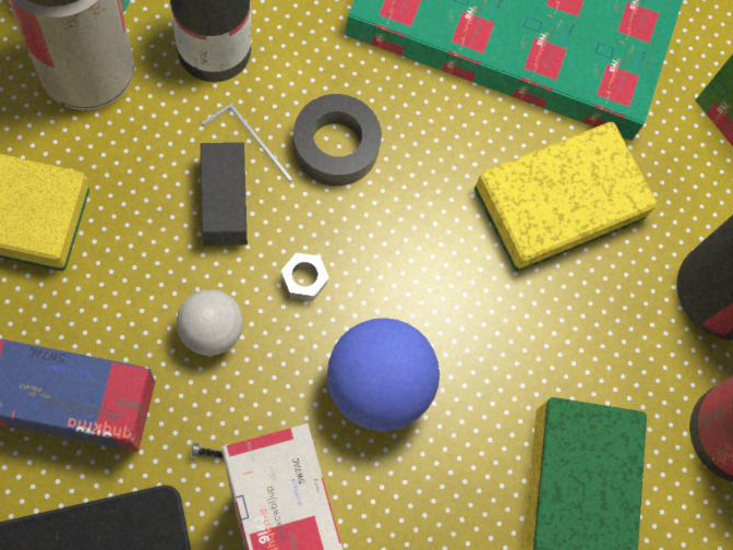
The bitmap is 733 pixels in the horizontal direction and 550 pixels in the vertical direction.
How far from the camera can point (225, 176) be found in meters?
0.71

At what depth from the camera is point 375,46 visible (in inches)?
30.52

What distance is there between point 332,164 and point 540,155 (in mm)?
135

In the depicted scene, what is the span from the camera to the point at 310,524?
49.5cm

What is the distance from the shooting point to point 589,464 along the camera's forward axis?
66.6 centimetres

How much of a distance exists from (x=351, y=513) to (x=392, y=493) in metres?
0.03

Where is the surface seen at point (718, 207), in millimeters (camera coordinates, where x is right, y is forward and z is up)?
(236, 762, 45)

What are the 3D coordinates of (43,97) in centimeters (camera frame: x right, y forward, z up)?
(-21.1, 74.2, 11.6)

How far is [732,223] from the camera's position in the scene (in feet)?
2.15

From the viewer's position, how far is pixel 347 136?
0.75m

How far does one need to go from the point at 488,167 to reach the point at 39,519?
35.8 cm

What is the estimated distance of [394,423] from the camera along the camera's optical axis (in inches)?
25.76

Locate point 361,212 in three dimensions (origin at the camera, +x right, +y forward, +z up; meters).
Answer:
(-0.003, 0.738, 0.041)

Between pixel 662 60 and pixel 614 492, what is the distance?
0.29 m

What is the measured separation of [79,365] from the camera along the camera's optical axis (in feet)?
2.14

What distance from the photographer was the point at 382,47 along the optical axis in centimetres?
77.3
